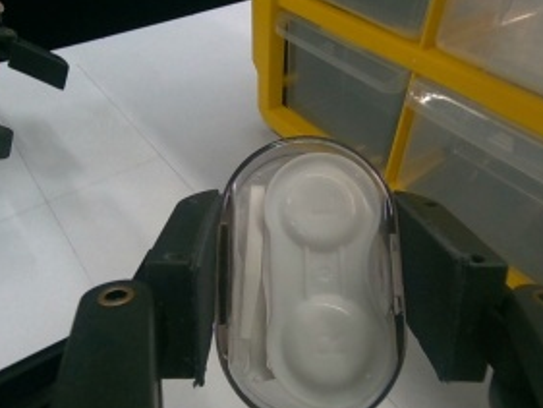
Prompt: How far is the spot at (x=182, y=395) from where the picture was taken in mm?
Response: Its depth is about 213 millimeters.

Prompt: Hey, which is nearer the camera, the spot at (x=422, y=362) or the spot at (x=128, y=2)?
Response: I'd say the spot at (x=422, y=362).

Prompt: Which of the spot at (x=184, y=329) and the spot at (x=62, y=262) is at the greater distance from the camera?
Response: The spot at (x=62, y=262) is deeper.

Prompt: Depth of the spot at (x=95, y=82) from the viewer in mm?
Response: I'd estimate 425 millimeters.

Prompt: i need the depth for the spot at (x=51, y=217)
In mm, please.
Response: Looks like 294 millimeters.

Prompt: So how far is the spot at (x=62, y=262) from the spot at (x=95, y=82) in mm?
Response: Straight line: 230 millimeters.

